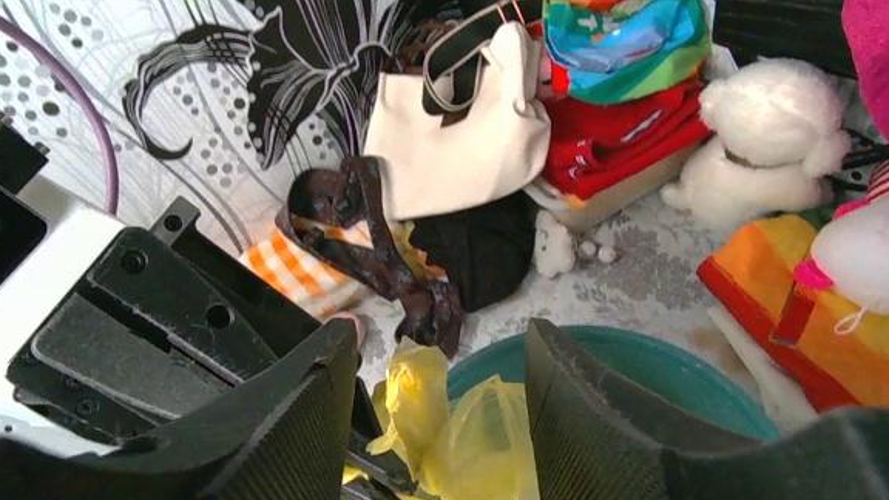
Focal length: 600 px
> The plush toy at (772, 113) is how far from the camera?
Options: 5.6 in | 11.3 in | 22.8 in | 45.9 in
22.8 in
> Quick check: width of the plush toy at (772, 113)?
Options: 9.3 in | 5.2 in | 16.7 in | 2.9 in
5.2 in
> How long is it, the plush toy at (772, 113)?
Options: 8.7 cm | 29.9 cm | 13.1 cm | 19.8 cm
19.8 cm
